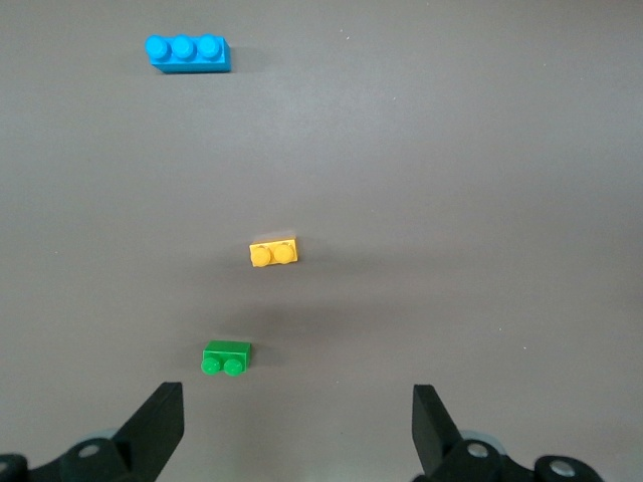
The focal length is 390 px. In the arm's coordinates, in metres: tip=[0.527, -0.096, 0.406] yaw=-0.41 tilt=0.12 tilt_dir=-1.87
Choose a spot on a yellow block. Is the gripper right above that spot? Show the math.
Yellow block: at (279, 251)
Where the gripper would land: (313, 228)
Gap right in the image: about -0.045 m
Gap up in the image: about -0.023 m
Image right, in the arm's axes = (cos(yaw), sin(yaw)) = (cos(-0.41), sin(-0.41)) = (0.917, -0.399)
Image up, in the arm's axes = (-sin(yaw), cos(yaw)) = (0.399, 0.917)
Move = gap right * image right + gap up * image up = -0.045 * (0.917, -0.399) + (-0.023) * (0.399, 0.917) = (-0.050, -0.003) m
New position = tip + move = (0.527, -0.096) + (-0.050, -0.003) = (0.477, -0.099) m
Distance to move = sqrt((-0.050)^2 + (-0.003)^2) = 0.050 m
Lined up (within 0.02 m)? 0.050 >= 0.02, so no
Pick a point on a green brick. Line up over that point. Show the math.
Green brick: at (228, 356)
Where the gripper would land: (313, 228)
Gap right in the image: about -0.126 m
Gap up in the image: about -0.177 m
Image right, in the arm's axes = (cos(yaw), sin(yaw)) = (cos(-0.41), sin(-0.41)) = (0.917, -0.399)
Image up, in the arm's axes = (-sin(yaw), cos(yaw)) = (0.399, 0.917)
Move = gap right * image right + gap up * image up = -0.126 * (0.917, -0.399) + (-0.177) * (0.399, 0.917) = (-0.186, -0.112) m
New position = tip + move = (0.527, -0.096) + (-0.186, -0.112) = (0.341, -0.208) m
Distance to move = sqrt((-0.186)^2 + (-0.112)^2) = 0.217 m
Lined up already (within 0.02 m)? 0.217 >= 0.02, so no
